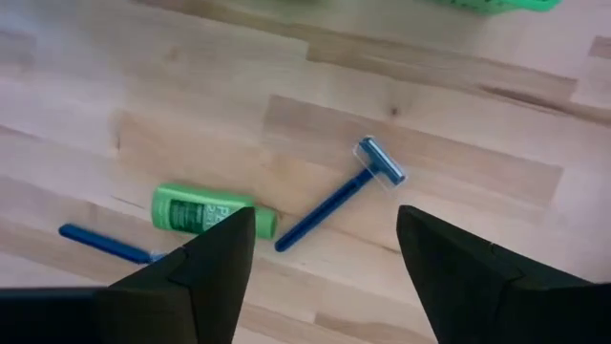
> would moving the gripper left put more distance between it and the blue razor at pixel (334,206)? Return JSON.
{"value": true}
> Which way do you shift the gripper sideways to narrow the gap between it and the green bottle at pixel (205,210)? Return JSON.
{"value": "left"}
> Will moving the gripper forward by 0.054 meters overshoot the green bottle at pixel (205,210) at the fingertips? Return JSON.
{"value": false}
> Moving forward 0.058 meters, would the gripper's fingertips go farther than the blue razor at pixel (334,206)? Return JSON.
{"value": false}
